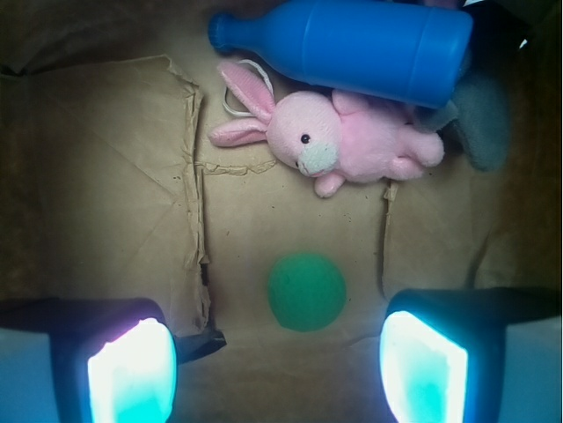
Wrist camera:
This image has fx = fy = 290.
[request] does the camera sit more than 7 cm from the point at (213, 94)
Write 1 for yes and 0 for no.
[reply] 1
[request] does the camera sit more than 20 cm from the point at (149, 100)
Write 1 for yes and 0 for no.
[reply] 0
[request] Quick check: how far is the point at (149, 100) from the point at (213, 94)? [centimetres] Just the number.
[reply] 3.5
